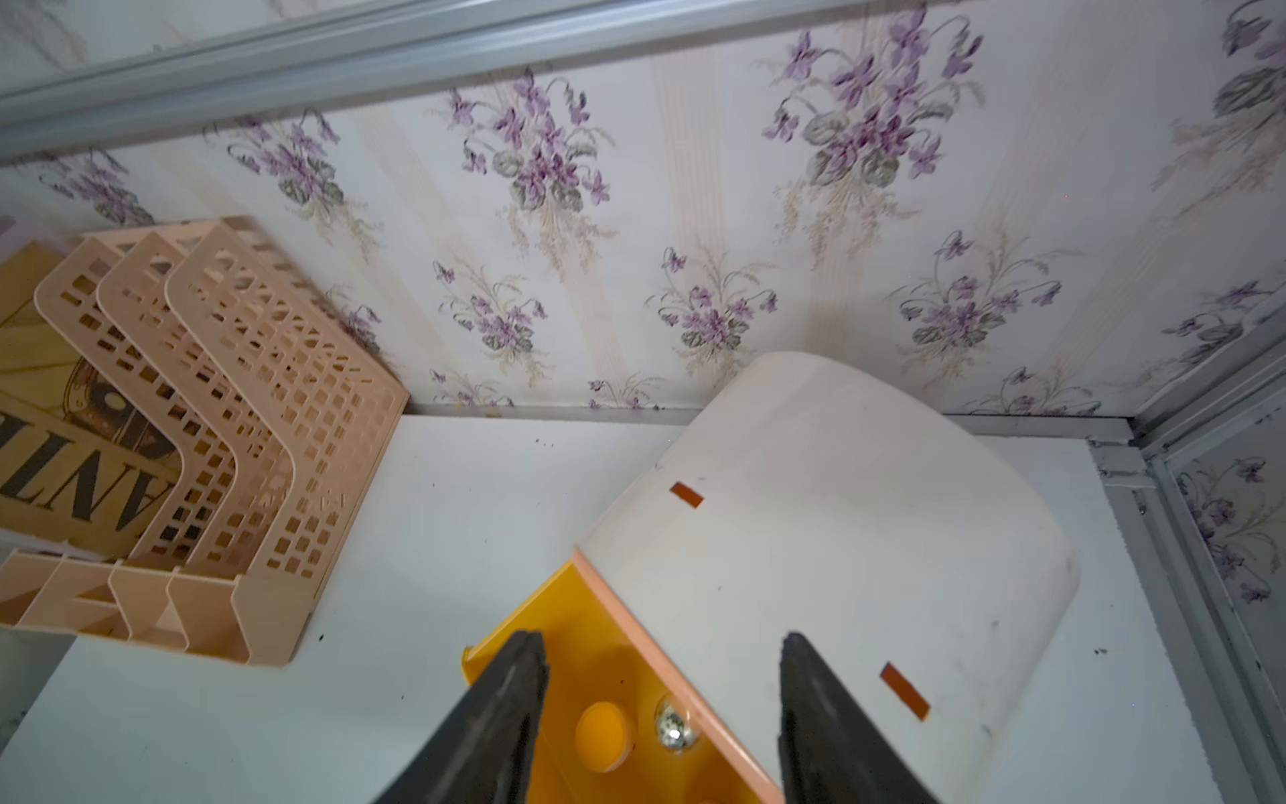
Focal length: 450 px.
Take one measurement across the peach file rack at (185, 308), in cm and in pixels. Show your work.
True size ≈ 40.1 cm
Edges: (173, 650), (239, 230)
Apparent size = √((239 − 173)² + (650 − 230)²) = 425 px
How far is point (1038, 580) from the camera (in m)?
0.199
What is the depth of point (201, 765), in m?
0.436
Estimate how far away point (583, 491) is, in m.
0.508
